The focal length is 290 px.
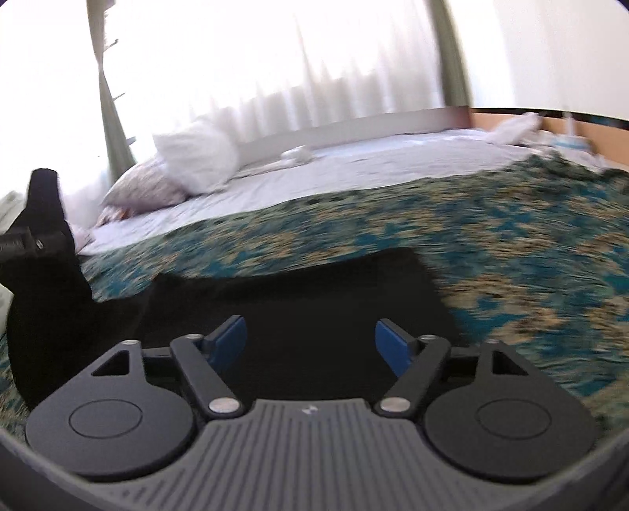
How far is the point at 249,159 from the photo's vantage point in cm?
165.6

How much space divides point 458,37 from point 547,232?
61.45 inches

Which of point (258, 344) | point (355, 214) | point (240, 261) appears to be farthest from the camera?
point (355, 214)

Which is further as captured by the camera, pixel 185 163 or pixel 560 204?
pixel 185 163

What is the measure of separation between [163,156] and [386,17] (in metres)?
1.47

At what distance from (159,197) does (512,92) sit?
1.61 m

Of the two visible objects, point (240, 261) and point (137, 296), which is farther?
point (240, 261)

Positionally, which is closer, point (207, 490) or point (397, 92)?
point (207, 490)

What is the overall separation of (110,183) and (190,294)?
1685 millimetres

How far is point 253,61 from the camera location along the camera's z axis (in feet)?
4.71

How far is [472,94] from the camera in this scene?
4.279 ft

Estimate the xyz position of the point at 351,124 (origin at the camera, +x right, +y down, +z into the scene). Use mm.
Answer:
(233, -723, 1579)

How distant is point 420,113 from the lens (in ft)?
5.03

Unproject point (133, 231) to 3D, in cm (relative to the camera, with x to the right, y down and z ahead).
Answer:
(-58.5, -6.1, 84.0)

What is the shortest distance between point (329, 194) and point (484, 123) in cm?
124.9

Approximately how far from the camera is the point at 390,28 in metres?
1.33

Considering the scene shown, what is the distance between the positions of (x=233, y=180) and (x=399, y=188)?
891mm

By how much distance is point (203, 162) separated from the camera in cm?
110.1

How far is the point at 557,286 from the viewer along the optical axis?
21.0 centimetres

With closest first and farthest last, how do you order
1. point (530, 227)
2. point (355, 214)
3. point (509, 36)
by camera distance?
point (530, 227), point (355, 214), point (509, 36)

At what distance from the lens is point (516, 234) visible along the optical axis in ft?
1.04

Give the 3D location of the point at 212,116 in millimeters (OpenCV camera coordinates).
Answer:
(-593, -806, 1569)

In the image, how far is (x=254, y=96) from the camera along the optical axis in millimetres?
1530
